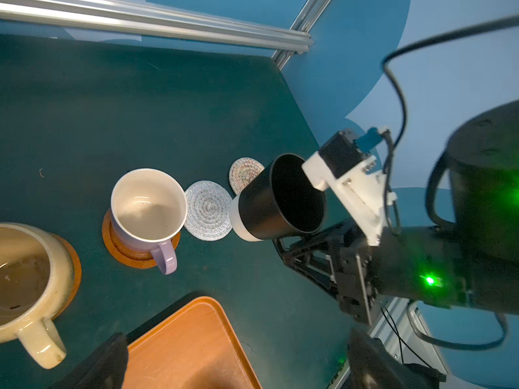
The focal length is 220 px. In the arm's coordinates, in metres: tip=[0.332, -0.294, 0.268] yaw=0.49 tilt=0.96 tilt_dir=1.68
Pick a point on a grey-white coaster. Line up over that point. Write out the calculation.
Grey-white coaster: at (208, 224)
Going straight down, the gripper lands at: (146, 321)
Offset right in the picture ≈ 0.081 m
Offset up in the picture ≈ 0.139 m
Picture right, in the arm's axes = (cos(yaw), sin(yaw)) = (cos(0.49), sin(0.49)) = (0.882, 0.471)
Picture up, in the arm's axes = (-sin(yaw), cos(yaw)) = (-0.471, 0.882)
Move = offset right × picture right + offset up × picture up = 0.081 × (0.882, 0.471) + 0.139 × (-0.471, 0.882) = (0.006, 0.161) m
New position = tip + move = (0.332, -0.294) + (0.006, 0.161) = (0.338, -0.133) m
Length of the move = √(0.006² + 0.161²) = 0.161 m
Lined up already (within 0.02 m)? 0.161 ≥ 0.02, so no
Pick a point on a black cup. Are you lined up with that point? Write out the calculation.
Black cup: at (276, 210)
Going straight down, the gripper lands at: (146, 321)
Offset right in the picture ≈ 0.091 m
Offset up in the picture ≈ 0.102 m
Picture right, in the arm's axes = (cos(yaw), sin(yaw)) = (cos(0.49), sin(0.49)) = (0.882, 0.471)
Picture up, in the arm's axes = (-sin(yaw), cos(yaw)) = (-0.471, 0.882)
Move = offset right × picture right + offset up × picture up = 0.091 × (0.882, 0.471) + 0.102 × (-0.471, 0.882) = (0.032, 0.133) m
New position = tip + move = (0.332, -0.294) + (0.032, 0.133) = (0.364, -0.161) m
Length of the move = √(0.032² + 0.133²) = 0.137 m
Lined up (within 0.02 m)? 0.137 ≥ 0.02, so no
